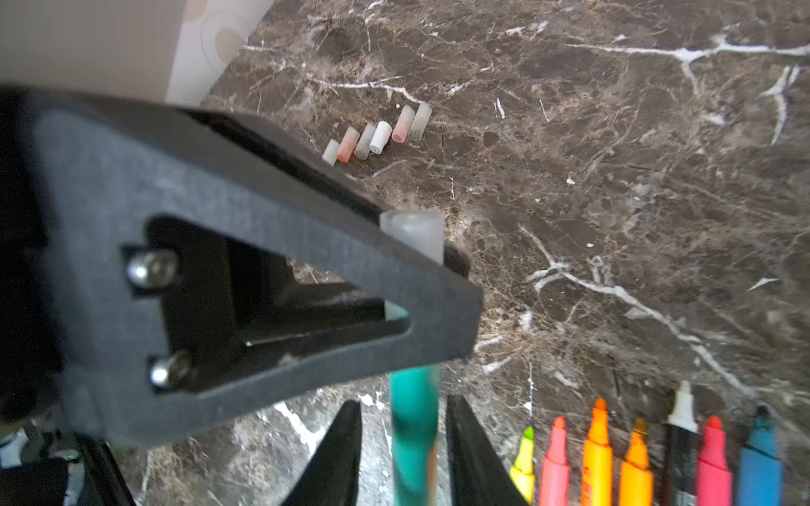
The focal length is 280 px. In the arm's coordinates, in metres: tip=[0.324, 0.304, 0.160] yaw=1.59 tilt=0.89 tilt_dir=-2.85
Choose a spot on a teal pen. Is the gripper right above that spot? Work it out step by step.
Teal pen: pixel (414, 437)
Where the gripper would land: (405, 413)
Gap right in the image ≈ 0.006 m
Gap up in the image ≈ -0.004 m
Image right, in the arm's axes = (cos(yaw), sin(yaw)) = (cos(1.59), sin(1.59)) = (-0.019, 1.000)
Image up, in the arm's axes = (-sin(yaw), cos(yaw)) = (-1.000, -0.019)
Move = gap right × image right + gap up × image up = 0.006 × (-0.019, 1.000) + (-0.004) × (-1.000, -0.019) = (0.004, 0.006) m
New position = tip + move = (0.324, 0.304) + (0.004, 0.006) = (0.328, 0.310) m
Distance to move = √(0.004² + 0.006²) = 0.007 m
Lined up (within 0.02 m)? 0.007 < 0.02, so yes
